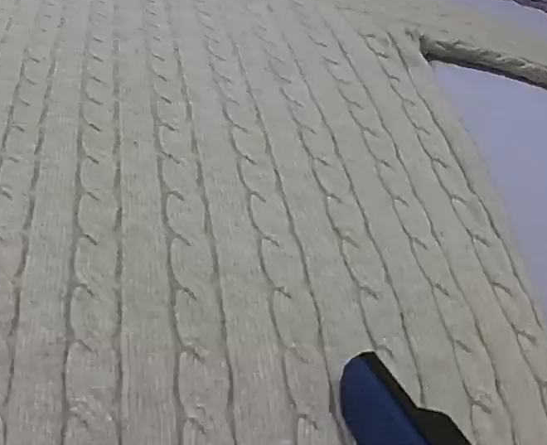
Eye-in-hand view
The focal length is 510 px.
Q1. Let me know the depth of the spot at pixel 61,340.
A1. 113 mm

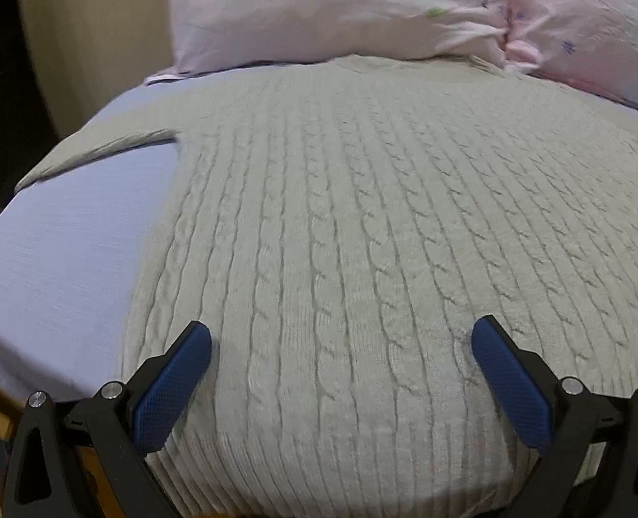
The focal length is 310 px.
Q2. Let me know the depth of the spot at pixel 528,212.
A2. 156 mm

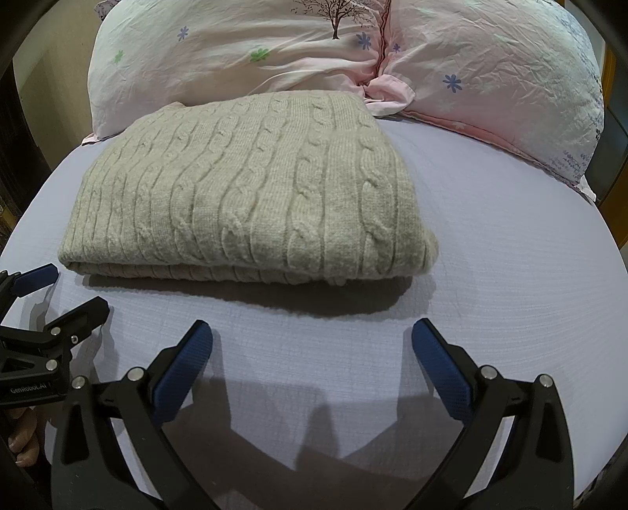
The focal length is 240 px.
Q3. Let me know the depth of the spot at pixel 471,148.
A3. 230 mm

